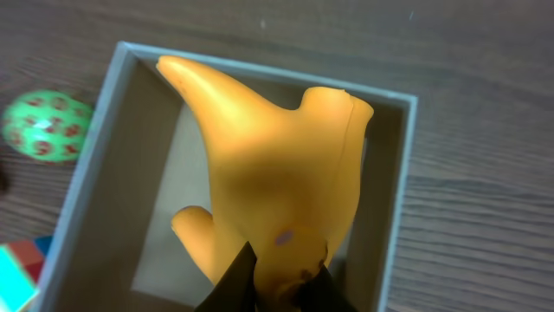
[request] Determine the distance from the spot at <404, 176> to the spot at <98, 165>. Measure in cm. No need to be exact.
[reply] around 19 cm
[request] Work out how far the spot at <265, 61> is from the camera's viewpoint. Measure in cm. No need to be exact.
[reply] around 28 cm
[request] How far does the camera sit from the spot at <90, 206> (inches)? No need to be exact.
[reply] around 7 in
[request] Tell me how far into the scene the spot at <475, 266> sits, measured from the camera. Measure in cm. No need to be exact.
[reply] around 24 cm
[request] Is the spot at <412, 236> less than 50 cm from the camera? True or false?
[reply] true
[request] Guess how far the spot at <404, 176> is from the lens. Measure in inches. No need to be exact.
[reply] around 6 in
